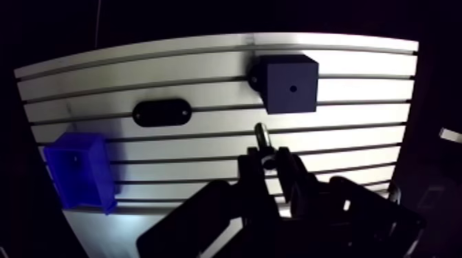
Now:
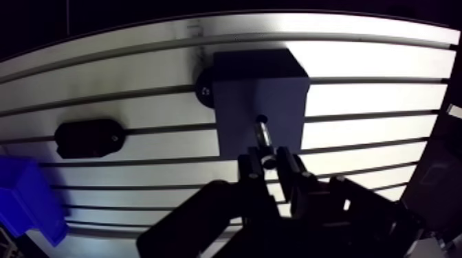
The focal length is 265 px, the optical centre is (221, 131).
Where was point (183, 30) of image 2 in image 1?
[243, 40]
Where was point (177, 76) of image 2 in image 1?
[235, 69]
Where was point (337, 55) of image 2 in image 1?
[335, 59]
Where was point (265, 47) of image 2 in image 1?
[291, 53]
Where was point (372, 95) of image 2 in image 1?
[360, 87]
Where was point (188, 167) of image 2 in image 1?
[233, 140]
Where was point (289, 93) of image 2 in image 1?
[309, 73]
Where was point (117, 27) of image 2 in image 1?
[198, 34]
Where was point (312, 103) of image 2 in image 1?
[321, 91]
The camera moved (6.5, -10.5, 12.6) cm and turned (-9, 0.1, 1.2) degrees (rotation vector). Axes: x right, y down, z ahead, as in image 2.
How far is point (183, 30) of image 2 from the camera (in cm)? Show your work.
In image 1: (243, 40)
Lens distortion: too large to triangulate
Depth by eye ≈ 23.7 cm
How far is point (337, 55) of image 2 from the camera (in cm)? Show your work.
In image 1: (335, 59)
Lens distortion: too large to triangulate
Depth by eye ≈ 25.0 cm
